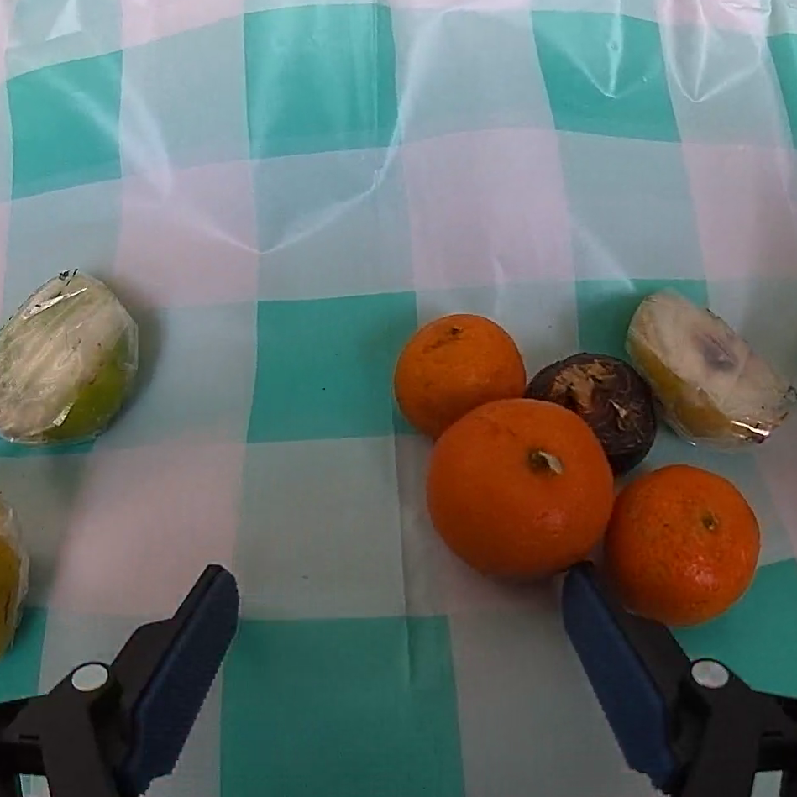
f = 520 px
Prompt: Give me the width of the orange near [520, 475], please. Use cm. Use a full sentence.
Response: The orange near [520, 475] is roughly 4.3 centimeters across.

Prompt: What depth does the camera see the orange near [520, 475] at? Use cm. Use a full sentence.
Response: Looking through the camera, the orange near [520, 475] is about 10.7 centimeters away.

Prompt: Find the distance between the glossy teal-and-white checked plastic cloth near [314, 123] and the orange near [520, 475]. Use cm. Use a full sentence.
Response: The straight-line distance between the glossy teal-and-white checked plastic cloth near [314, 123] and the orange near [520, 475] is 14.1 centimeters.

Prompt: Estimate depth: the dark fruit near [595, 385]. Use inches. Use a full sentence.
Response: The dark fruit near [595, 385] is at a depth of 5.5 inches.

